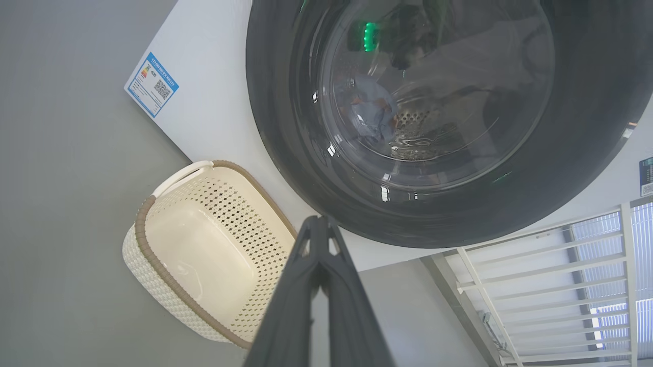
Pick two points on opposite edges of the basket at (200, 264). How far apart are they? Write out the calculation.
Physical span: about 23.7 cm
Opposite edges: (175, 316), (247, 172)
Span in pixels = sqrt((247 - 175)^2 + (316 - 172)^2) = 161 px
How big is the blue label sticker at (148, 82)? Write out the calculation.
Physical span: about 7.0 cm
Opposite edges: (137, 70), (167, 101)
Span in pixels = sqrt((167 - 137)^2 + (101 - 70)^2) = 43 px
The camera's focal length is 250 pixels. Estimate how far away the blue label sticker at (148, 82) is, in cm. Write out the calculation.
Distance = focal length * physical span / span in pixels = 250 * 7.0 / 43 = 40.7 cm
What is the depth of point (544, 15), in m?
0.237
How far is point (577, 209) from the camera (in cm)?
34.6
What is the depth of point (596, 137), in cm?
26.0
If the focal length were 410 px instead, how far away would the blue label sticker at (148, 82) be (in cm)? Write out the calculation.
Distance = focal length * physical span / span in pixels = 410 * 7.0 / 43 = 66.7 cm
